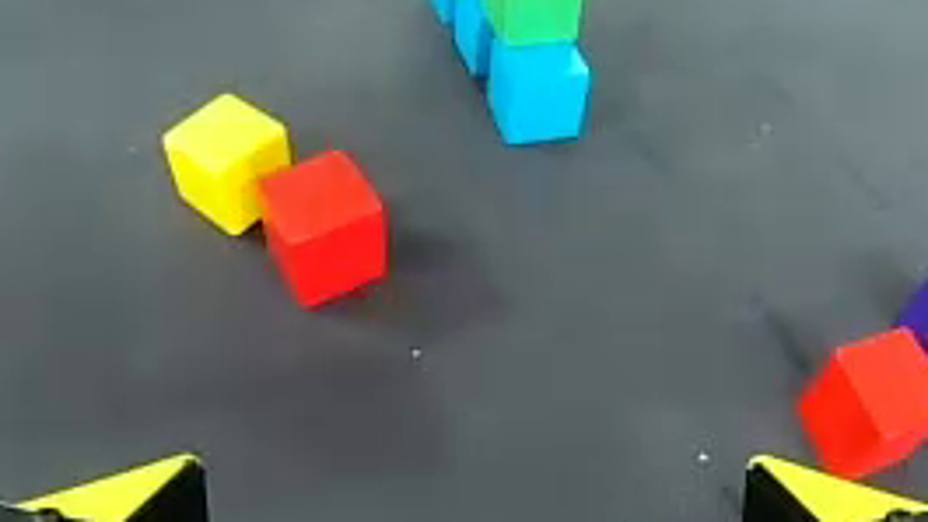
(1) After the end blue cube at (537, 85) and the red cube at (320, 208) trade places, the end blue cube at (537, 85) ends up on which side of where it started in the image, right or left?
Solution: left
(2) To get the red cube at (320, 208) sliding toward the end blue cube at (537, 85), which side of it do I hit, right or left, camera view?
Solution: left
